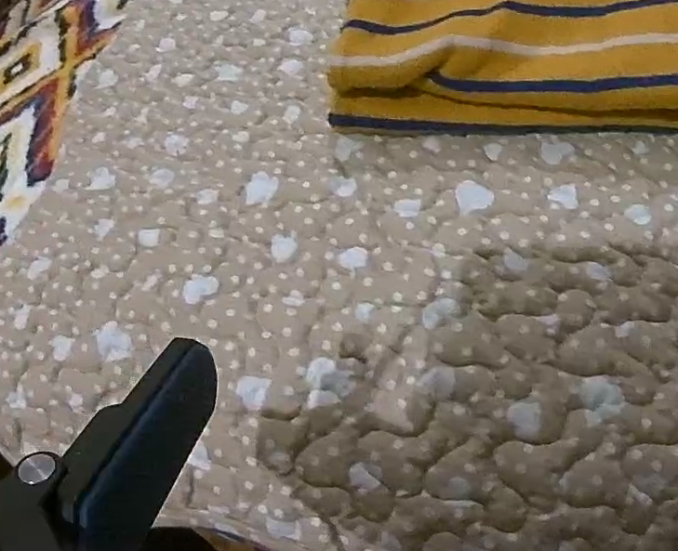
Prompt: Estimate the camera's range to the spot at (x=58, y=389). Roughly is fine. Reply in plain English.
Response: Roughly 223 mm.

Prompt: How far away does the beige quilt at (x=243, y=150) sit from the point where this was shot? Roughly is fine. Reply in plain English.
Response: The beige quilt at (x=243, y=150) sits about 270 mm away.

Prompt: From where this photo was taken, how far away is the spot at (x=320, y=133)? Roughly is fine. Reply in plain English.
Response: Roughly 274 mm.

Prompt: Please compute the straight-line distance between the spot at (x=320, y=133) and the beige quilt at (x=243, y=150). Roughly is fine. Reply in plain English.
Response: Around 39 mm.

